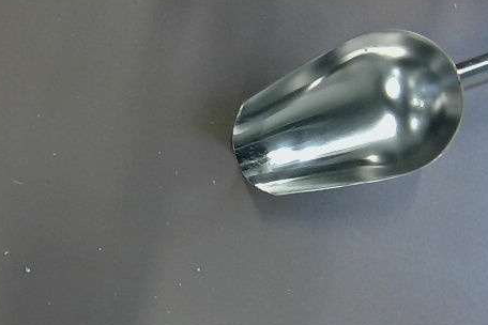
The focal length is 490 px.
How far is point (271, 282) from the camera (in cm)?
34.3
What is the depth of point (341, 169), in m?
0.327
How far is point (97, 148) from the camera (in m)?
0.350
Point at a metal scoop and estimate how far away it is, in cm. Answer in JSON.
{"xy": [352, 112], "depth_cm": 33.0}
